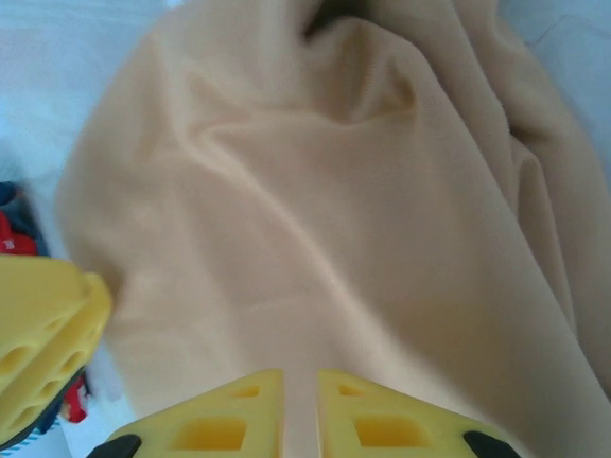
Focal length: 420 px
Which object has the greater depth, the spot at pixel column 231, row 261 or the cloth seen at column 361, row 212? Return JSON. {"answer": "spot at pixel column 231, row 261"}
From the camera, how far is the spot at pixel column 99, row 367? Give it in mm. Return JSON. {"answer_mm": 380}
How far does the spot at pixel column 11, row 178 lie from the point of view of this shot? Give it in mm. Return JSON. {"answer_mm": 396}
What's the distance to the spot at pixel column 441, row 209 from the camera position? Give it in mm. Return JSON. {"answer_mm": 108}
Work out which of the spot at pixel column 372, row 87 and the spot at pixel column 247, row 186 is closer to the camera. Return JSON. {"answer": "spot at pixel column 372, row 87"}
